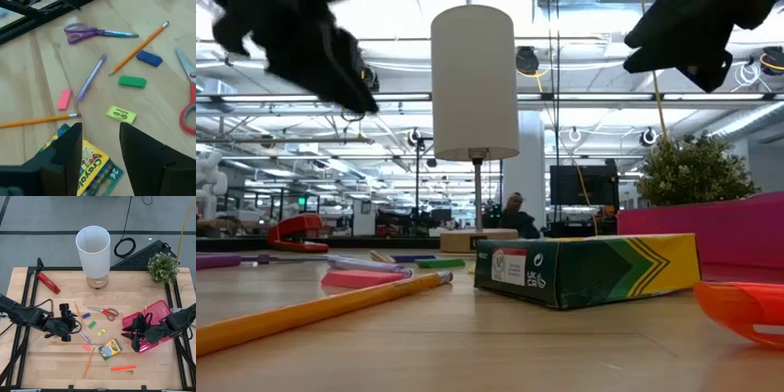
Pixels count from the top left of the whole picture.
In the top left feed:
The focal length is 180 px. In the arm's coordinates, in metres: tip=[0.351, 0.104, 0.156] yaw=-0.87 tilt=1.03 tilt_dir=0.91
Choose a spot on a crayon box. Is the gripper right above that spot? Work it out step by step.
Crayon box: pixel (91, 165)
Going straight down, the gripper lands at: (132, 182)
Gap right in the picture ~ -0.048 m
Gap up in the picture ~ 0.019 m
Picture right, in the arm's axes = (cos(yaw), sin(yaw)) = (cos(-0.87), sin(-0.87)) = (0.645, -0.764)
Picture up, in the arm's axes = (-sin(yaw), cos(yaw)) = (0.764, 0.645)
Move = gap right * picture right + gap up * picture up = -0.048 * (0.645, -0.764) + 0.019 * (0.764, 0.645) = (-0.016, 0.049) m
Goal = tip + move = (0.351, 0.104) + (-0.016, 0.049) = (0.335, 0.153) m
Length of the move = sqrt((-0.016)**2 + 0.049**2) = 0.052 m
Lined up (within 0.02 m)? 0.052 >= 0.02, so no
